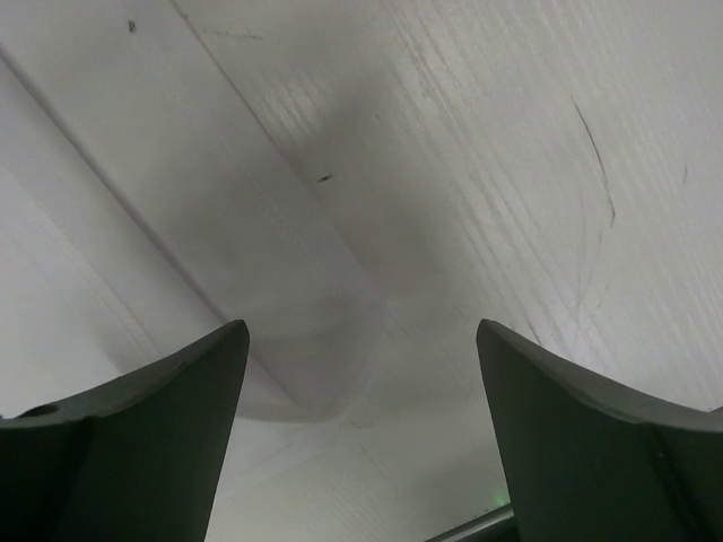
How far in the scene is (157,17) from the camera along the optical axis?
5.33 inches

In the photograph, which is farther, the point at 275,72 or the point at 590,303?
the point at 590,303

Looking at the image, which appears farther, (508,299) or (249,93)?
(508,299)

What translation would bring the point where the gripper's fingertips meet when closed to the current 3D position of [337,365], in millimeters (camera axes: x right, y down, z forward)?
(-12, 21, 31)

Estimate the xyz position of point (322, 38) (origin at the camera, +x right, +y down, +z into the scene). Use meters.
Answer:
(-0.015, -0.075, 0.140)

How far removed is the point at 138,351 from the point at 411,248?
0.394 feet

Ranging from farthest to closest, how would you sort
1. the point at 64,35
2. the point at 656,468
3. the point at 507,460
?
the point at 64,35 > the point at 507,460 > the point at 656,468

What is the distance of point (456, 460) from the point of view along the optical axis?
0.201 meters

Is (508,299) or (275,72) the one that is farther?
(508,299)

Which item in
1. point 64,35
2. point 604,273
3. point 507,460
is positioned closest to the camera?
point 507,460

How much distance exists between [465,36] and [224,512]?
0.762ft

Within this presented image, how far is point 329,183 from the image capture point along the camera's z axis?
0.507 ft

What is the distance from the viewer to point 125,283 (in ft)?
0.547

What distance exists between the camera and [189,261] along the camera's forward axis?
16.3cm

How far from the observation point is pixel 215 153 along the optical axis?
5.89 inches

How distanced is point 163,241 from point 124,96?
0.050m

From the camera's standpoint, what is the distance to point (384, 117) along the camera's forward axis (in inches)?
5.81

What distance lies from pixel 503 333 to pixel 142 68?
0.141 m

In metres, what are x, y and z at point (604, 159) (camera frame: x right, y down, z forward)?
(0.083, -0.040, 0.154)

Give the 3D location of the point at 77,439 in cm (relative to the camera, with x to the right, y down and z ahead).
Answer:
(-4.2, 2.4, 6.1)

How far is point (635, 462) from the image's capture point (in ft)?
0.201

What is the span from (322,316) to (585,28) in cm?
13.4

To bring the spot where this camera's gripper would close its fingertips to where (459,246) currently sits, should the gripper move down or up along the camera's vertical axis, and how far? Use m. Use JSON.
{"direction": "up", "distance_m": 0.027}

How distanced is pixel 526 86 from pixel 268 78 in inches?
3.39

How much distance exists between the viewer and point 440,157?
0.500 ft

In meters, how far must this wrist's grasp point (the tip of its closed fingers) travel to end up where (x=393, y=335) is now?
0.030

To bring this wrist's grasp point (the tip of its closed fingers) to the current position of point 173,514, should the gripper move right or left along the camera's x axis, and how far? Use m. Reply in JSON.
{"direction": "left", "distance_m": 0.040}
